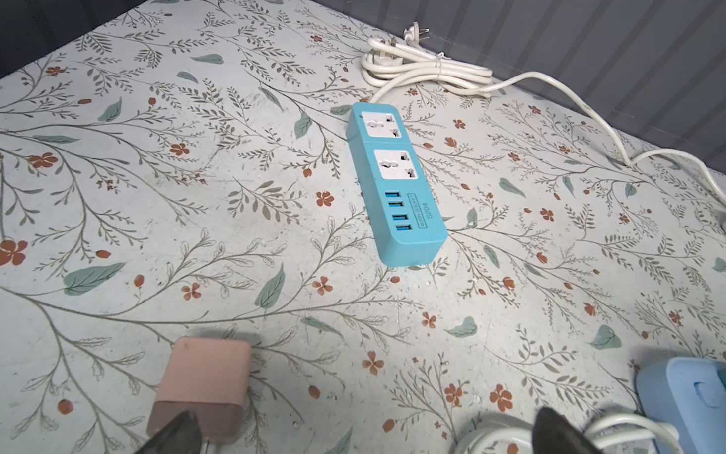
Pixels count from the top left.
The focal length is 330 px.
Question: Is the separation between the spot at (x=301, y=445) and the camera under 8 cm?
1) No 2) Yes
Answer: 1) No

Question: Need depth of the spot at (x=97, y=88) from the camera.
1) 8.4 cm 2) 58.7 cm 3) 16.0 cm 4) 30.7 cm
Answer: 4) 30.7 cm

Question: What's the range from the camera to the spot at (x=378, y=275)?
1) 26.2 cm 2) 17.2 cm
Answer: 1) 26.2 cm

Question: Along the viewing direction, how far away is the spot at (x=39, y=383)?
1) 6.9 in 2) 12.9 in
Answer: 1) 6.9 in

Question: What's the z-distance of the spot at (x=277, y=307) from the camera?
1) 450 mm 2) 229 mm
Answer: 2) 229 mm

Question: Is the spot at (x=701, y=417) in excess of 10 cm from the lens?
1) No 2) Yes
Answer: 2) Yes

